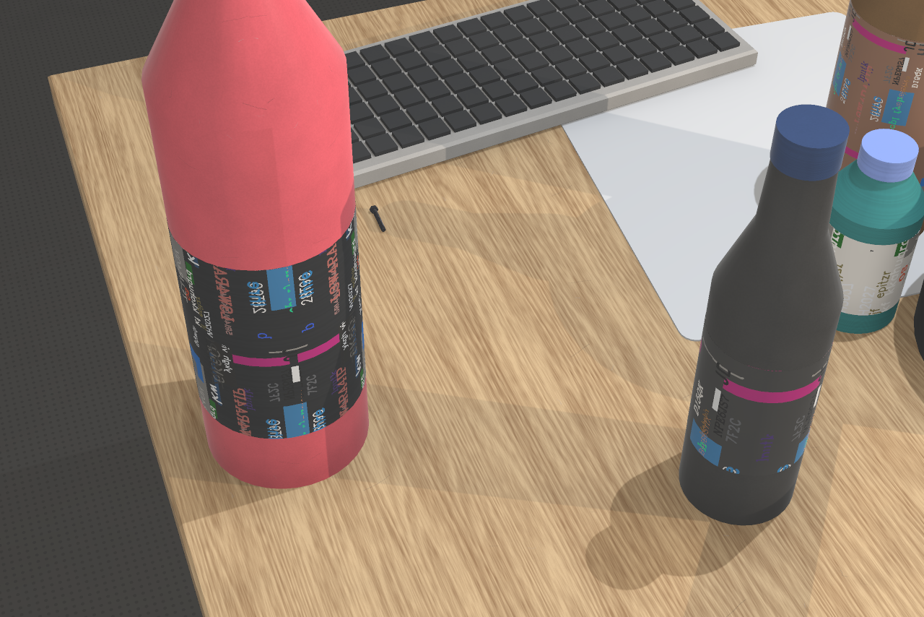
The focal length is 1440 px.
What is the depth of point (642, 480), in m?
0.756
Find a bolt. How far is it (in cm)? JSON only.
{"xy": [377, 217], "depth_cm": 90.0}
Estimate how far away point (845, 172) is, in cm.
79.1
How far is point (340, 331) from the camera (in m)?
0.695
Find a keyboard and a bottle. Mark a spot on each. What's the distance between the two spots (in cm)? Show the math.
Keyboard: pixel (523, 75), depth ≈ 98.5 cm
Bottle: pixel (768, 331), depth ≈ 63.9 cm
Offset in the image plane ≈ 19.4 cm
Depth offset = 98.5 - 63.9 = 34.6 cm
Straight-line distance = sqrt(offset in the image plane^2 + depth offset^2) = sqrt(19.4^2 + 34.6^2) = 39.7 cm
